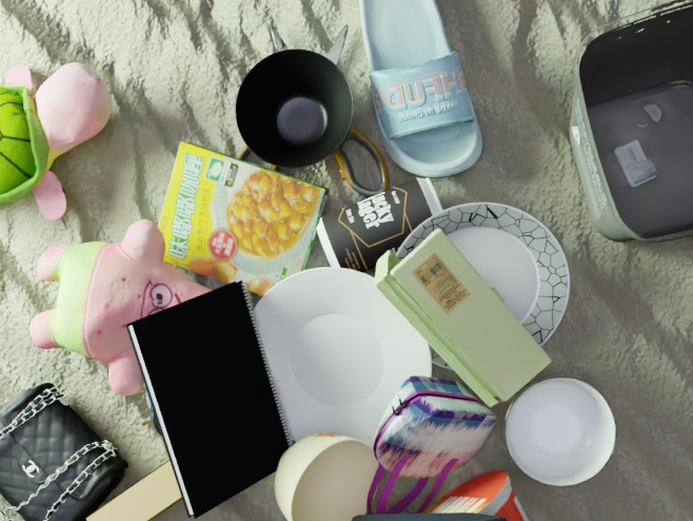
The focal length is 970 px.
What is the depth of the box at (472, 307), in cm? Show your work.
Endpoints: (390, 250), (516, 394)
Physical size ≈ 19.6 cm
Size in the image = √((516 - 390)² + (394 - 250)²) = 191 px
Depth = focal length × physical size / size in the image = 970 × 19.6 / 191 = 99.5 cm
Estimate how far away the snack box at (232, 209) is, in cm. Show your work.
Endpoints: (164, 199), (311, 247)
Physical size ≈ 16.8 cm
Size in the image = √((311 - 164)² + (247 - 199)²) = 155 px
Depth = focal length × physical size / size in the image = 970 × 16.8 / 155 = 105.1 cm
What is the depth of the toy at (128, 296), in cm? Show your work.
Endpoints: (154, 222), (67, 350)
Physical size ≈ 16.7 cm
Size in the image = √((154 - 67)² + (350 - 222)²) = 155 px
Depth = focal length × physical size / size in the image = 970 × 16.7 / 155 = 104.5 cm
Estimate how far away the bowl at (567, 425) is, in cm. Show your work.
Endpoints: (504, 432), (616, 432)
Physical size ≈ 11.7 cm
Size in the image = 616 - 504 = 112 px
Depth = focal length × physical size / size in the image = 970 × 11.7 / 112 = 101.3 cm
